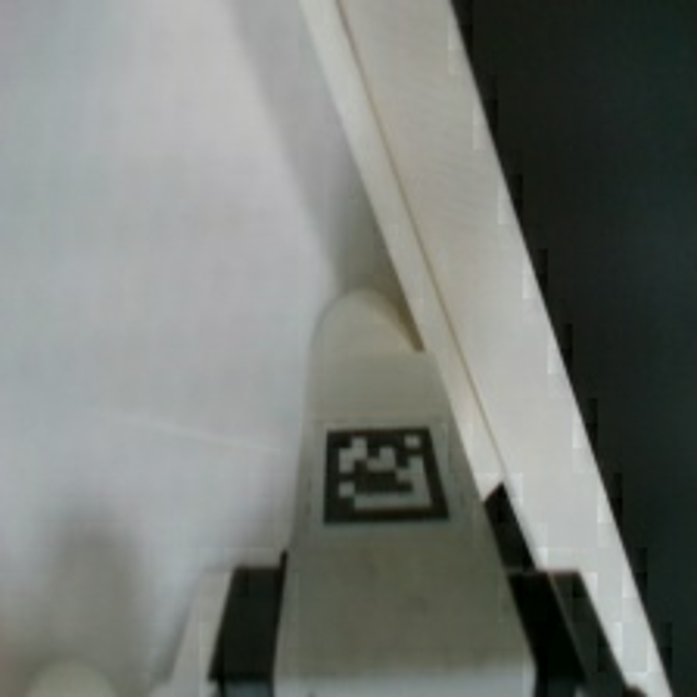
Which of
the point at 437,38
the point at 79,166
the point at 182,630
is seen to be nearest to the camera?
the point at 437,38

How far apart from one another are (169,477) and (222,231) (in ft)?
0.150

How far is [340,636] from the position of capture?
6.0cm

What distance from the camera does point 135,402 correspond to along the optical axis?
144 mm

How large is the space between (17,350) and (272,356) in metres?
0.071

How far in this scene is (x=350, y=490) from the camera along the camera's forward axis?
0.076m

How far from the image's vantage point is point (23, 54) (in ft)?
0.411

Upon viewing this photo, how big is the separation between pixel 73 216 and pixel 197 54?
0.138ft

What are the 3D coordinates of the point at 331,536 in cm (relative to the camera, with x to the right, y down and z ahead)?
(-0.3, 1.6, 7.1)

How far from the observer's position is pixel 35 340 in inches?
5.43

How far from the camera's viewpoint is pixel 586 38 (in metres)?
0.141

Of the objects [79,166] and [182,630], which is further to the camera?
[182,630]

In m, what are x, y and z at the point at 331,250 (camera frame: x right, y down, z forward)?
(-0.006, -0.015, 0.141)

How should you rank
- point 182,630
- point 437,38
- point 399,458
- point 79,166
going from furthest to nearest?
point 182,630
point 79,166
point 437,38
point 399,458

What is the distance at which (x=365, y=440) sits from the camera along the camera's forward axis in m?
0.084

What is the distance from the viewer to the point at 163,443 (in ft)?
0.480

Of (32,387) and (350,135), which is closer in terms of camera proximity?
(350,135)

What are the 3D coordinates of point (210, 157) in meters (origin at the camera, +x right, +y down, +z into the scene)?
(-0.039, -0.028, 0.134)

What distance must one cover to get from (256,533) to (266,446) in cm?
1.7

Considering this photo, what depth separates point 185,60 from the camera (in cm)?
12.9

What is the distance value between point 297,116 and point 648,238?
111 mm

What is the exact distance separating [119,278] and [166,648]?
0.069 metres

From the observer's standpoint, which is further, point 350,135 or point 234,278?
point 234,278
